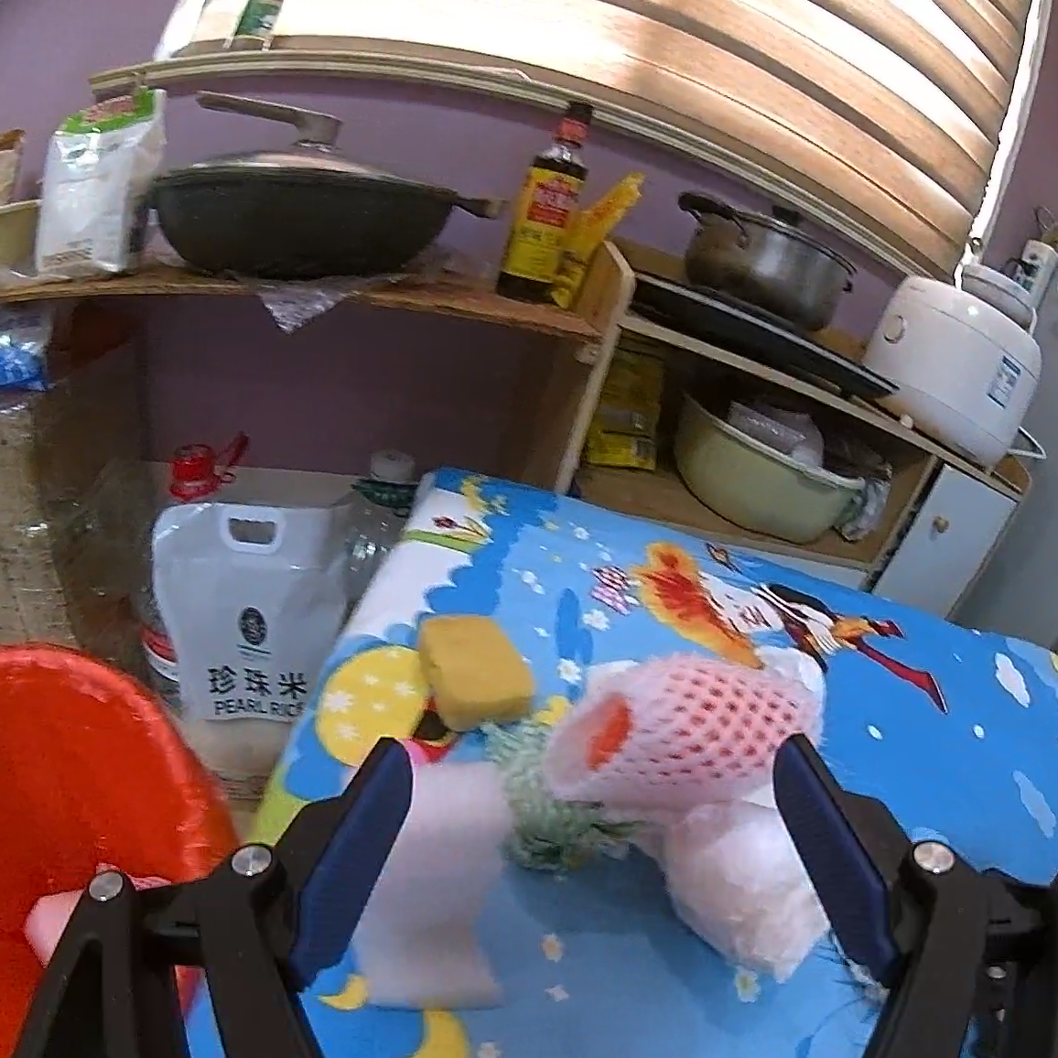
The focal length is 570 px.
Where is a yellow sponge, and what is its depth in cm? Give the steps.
Pixel: (476, 674)
Edge pixels: (427, 680), (521, 656)
Size in the image = √((521 − 427)² + (680 − 656)²) = 97 px
Real size ≈ 5.3 cm
Distance from the camera = focal length × real size / size in the image = 570 × 5.3 / 97 = 31.1 cm
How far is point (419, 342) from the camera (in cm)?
71.6
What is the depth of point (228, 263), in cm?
35.5
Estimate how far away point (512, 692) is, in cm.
28.5
